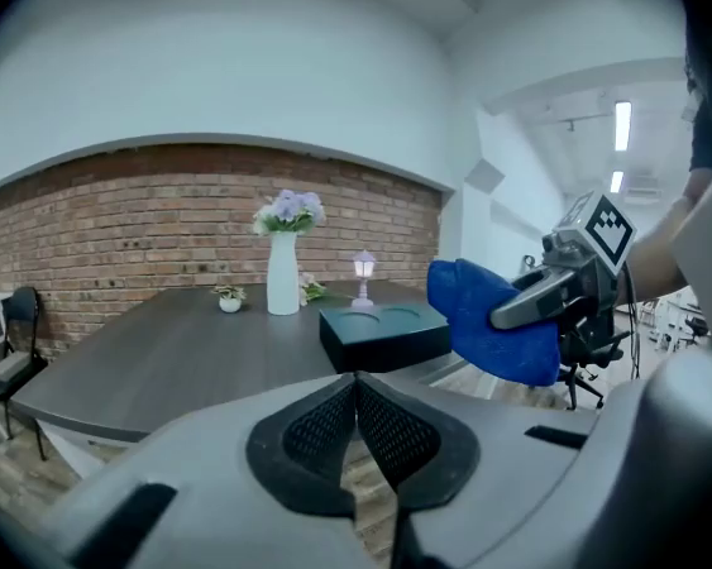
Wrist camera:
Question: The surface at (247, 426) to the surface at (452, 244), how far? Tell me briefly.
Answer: Looks like 150.7 centimeters.

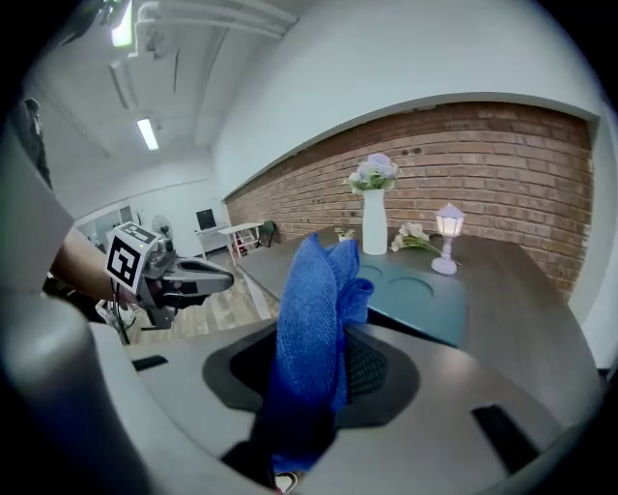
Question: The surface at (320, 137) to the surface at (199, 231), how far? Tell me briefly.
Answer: Looks like 377.8 centimeters.

